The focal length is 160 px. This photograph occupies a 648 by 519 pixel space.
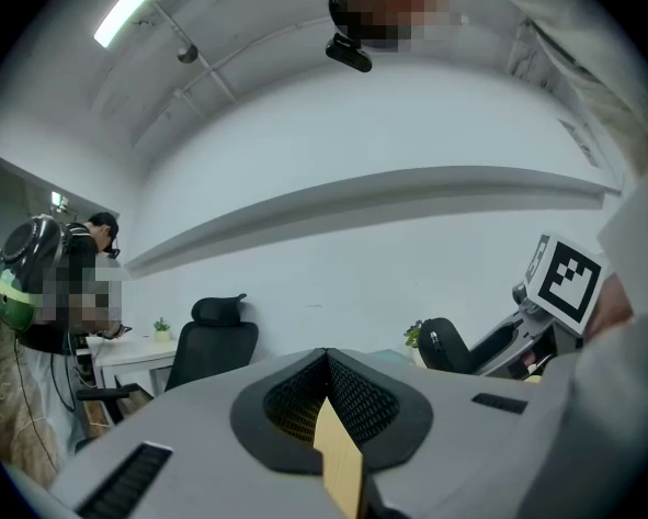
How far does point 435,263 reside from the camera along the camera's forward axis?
2.101 feet

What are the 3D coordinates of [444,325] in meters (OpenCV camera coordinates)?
(0.149, 0.080, 0.168)

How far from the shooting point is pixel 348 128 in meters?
0.74

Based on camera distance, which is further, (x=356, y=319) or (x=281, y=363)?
(x=356, y=319)

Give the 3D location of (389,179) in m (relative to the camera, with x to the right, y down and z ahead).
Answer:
(0.289, -0.356, 0.665)

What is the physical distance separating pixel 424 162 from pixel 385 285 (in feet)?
1.85

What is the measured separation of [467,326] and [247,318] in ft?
3.49

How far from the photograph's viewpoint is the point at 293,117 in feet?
2.91

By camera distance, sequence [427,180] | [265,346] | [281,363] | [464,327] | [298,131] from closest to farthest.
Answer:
1. [281,363]
2. [464,327]
3. [427,180]
4. [265,346]
5. [298,131]

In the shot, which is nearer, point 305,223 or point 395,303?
point 395,303

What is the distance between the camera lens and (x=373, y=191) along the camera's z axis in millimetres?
749

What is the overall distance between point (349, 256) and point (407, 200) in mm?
402

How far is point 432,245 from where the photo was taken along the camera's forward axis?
0.66 metres

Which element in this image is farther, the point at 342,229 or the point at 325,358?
the point at 342,229

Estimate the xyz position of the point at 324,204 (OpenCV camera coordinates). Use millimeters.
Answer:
(0, -284, 831)

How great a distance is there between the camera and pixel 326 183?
68.2 cm

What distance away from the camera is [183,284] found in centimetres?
101.4

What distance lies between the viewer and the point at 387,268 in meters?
0.69

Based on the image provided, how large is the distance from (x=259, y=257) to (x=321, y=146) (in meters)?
0.67

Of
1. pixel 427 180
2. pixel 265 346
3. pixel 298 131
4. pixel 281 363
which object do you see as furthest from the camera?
pixel 298 131

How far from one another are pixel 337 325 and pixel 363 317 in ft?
0.39

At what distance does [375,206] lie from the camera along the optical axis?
769mm

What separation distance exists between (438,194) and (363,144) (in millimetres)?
442
